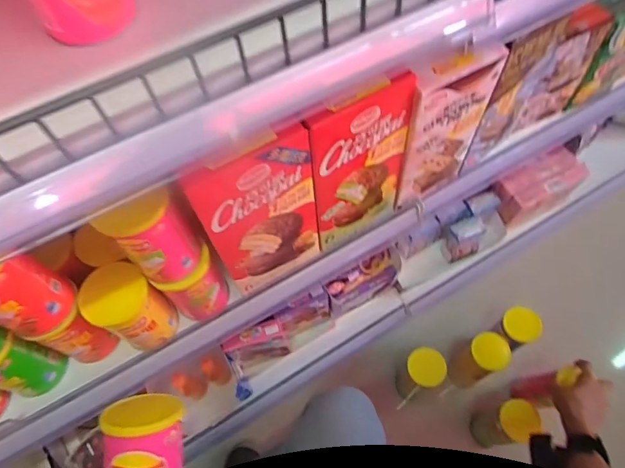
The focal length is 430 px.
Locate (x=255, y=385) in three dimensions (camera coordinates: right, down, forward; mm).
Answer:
(-112, 297, 849)

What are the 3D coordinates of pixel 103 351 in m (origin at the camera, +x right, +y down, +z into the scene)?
(-0.250, 0.142, 0.520)

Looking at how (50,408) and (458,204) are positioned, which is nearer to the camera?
(50,408)

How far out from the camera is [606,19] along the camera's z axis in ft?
1.729

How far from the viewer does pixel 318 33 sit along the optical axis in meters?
0.294

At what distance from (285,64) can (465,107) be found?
249mm

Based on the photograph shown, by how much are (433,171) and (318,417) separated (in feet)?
2.565

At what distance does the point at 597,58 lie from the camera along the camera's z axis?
1.894ft

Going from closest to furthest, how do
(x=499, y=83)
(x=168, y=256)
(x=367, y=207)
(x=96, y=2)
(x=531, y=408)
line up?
1. (x=96, y=2)
2. (x=168, y=256)
3. (x=499, y=83)
4. (x=367, y=207)
5. (x=531, y=408)

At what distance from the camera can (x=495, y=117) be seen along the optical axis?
1.789ft

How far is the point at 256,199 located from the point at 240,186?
0.030 metres

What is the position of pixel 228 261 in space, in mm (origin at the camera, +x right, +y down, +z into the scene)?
(-90, 29, 465)

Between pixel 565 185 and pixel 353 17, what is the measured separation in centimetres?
79.3

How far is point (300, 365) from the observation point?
0.906 m

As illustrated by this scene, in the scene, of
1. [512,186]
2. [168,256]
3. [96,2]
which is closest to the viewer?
[96,2]

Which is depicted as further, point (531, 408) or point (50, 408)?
point (531, 408)

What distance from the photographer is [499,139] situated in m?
0.614

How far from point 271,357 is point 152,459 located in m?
0.490

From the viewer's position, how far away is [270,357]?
84.3cm

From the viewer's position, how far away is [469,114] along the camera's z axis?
48.5cm

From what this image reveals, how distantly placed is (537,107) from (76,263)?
25.25 inches

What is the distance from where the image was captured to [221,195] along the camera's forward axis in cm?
37.9

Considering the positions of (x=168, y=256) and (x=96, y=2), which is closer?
(x=96, y=2)
